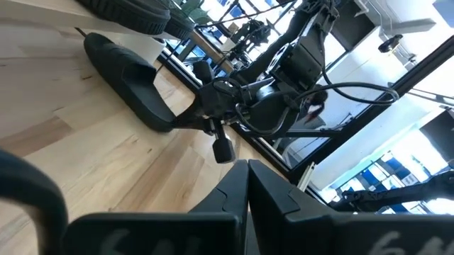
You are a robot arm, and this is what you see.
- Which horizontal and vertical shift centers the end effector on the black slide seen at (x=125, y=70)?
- I'd say 202 mm left and 14 mm up.
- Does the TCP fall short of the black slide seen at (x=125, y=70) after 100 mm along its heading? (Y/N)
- Y.
